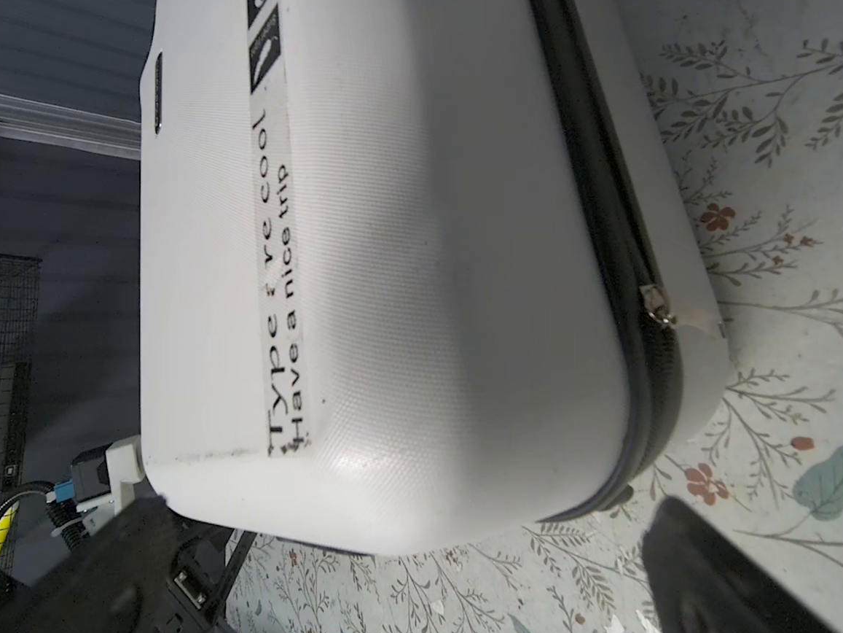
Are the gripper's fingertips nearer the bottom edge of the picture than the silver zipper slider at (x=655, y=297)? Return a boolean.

True.

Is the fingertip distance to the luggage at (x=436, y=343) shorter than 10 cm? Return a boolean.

true

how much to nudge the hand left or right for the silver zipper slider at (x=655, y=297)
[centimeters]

About 8.6 cm to the right.

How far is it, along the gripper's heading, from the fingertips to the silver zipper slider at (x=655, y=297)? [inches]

Close to 3.1 in.

